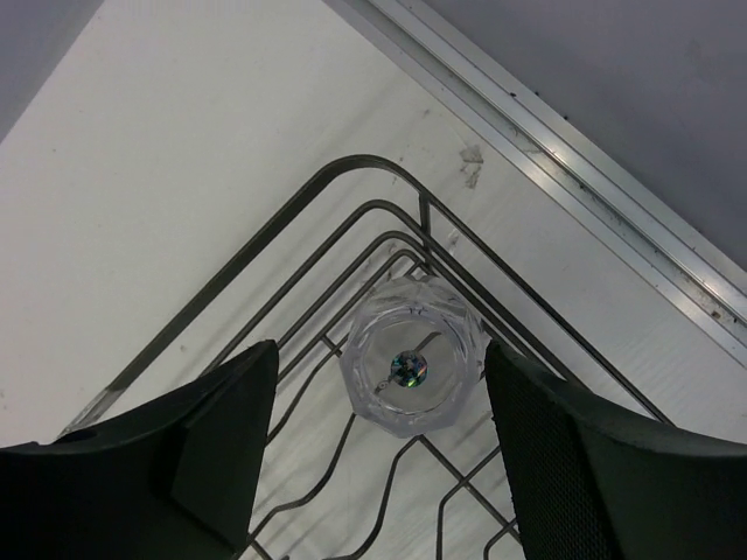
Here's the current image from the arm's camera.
- gripper tip distance to the dish rack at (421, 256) (mm): 102
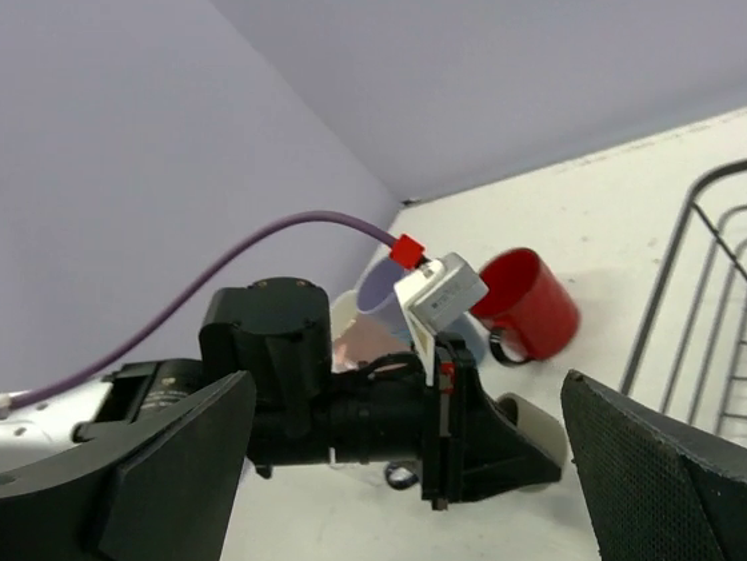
- gripper tip distance to the dish rack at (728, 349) (mm): 363
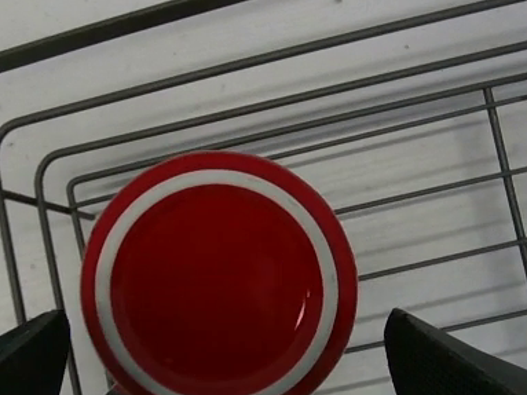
- gripper tip distance to the red mug (mm): 12
